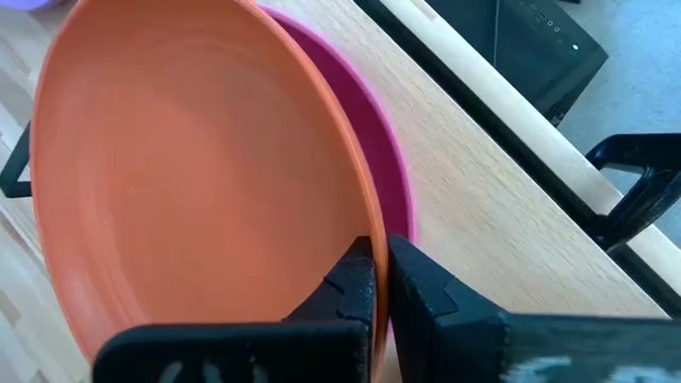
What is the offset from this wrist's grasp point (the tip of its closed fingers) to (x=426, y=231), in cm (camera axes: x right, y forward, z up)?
(2.5, 4.9, 0.1)

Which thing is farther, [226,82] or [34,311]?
[34,311]

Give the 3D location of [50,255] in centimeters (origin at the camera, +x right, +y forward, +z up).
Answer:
(-14.8, 17.0, -3.1)

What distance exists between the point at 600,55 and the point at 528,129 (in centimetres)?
40.9

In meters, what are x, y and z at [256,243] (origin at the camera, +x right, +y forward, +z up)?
(-0.038, 0.147, -0.021)

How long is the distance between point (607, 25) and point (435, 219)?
42.39 inches

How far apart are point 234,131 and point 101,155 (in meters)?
0.08

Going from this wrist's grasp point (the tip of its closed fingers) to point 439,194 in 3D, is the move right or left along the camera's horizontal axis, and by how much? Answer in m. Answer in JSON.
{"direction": "right", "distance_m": 0.031}

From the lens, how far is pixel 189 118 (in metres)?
0.15

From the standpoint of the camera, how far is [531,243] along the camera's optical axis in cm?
14.5

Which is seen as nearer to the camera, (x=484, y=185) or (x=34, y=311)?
(x=484, y=185)

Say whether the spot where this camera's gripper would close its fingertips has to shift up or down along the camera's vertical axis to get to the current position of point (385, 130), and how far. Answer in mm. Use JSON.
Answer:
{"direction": "up", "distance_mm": 47}

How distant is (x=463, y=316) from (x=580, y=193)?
25.1cm

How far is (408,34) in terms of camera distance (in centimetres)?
27.7

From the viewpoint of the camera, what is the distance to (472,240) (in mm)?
152

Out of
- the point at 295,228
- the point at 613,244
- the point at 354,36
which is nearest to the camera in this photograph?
the point at 295,228

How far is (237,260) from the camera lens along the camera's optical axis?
0.500ft

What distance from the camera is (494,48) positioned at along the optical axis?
0.57m

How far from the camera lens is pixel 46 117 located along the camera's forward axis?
0.16 meters

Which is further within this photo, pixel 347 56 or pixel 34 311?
pixel 34 311

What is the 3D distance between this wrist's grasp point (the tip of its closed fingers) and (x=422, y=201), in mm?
55

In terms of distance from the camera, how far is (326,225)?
0.12 metres

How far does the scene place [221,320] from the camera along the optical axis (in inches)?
6.11

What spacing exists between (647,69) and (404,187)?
1095 millimetres

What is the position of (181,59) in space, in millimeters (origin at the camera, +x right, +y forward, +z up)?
(-71, 146, 57)

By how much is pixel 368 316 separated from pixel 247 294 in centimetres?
10.3

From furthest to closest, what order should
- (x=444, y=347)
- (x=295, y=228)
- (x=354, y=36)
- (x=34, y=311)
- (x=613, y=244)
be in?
(x=34, y=311) > (x=613, y=244) > (x=354, y=36) > (x=295, y=228) > (x=444, y=347)
